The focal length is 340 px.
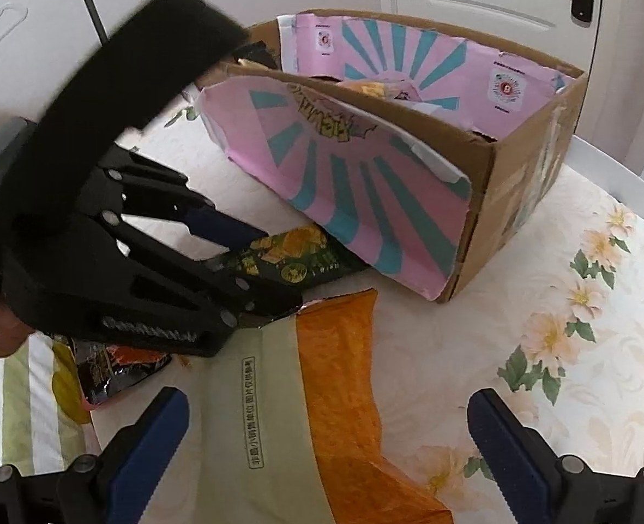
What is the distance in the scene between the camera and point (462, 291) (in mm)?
176

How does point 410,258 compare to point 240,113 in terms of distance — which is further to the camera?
point 240,113

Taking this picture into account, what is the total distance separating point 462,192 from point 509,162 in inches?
0.89

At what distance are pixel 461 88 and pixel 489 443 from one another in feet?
0.861

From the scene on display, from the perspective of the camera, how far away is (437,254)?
14.8 cm

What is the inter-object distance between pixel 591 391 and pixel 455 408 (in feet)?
0.270

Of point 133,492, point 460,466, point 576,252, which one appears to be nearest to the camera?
point 133,492

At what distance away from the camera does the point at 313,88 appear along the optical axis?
0.142 m

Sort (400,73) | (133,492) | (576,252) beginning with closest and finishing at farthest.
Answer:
(133,492), (576,252), (400,73)

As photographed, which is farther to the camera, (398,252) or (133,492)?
(398,252)

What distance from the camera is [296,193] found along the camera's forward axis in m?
0.227

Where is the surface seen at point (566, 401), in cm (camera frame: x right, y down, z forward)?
(12.5, 6.7, 12.6)

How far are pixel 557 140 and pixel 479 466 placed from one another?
6.96 inches

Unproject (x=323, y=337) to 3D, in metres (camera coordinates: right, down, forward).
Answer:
(0.001, 0.028, 0.124)

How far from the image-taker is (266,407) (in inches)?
4.15

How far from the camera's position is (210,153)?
0.316m

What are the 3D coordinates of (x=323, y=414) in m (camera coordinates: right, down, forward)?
(0.000, 0.050, 0.103)

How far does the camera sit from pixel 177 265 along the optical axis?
124 millimetres

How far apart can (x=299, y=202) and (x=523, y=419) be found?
18.8 cm

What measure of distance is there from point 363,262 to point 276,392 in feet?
0.326

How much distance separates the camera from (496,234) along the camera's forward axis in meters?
0.156

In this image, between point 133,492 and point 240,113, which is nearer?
point 133,492

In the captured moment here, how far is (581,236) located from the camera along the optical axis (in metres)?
0.187
